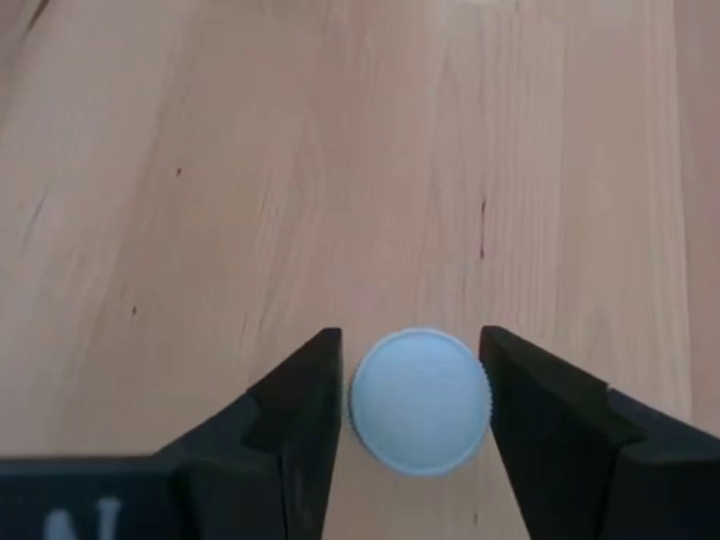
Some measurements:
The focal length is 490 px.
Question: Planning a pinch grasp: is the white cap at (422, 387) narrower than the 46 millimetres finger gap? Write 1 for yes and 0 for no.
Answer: 1

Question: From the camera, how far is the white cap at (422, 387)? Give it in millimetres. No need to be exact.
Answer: The white cap at (422, 387) has a depth from the camera of 88 millimetres.

